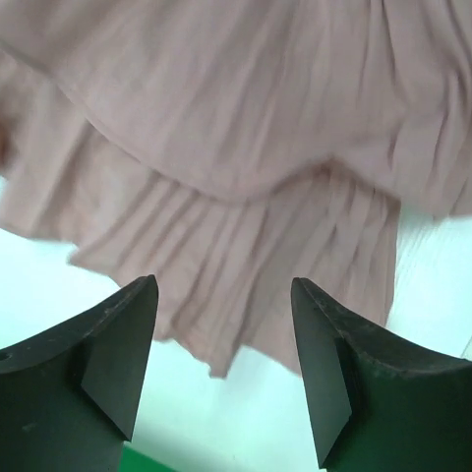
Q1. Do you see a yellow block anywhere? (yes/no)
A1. No.

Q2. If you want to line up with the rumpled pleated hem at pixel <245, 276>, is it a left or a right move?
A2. Right.

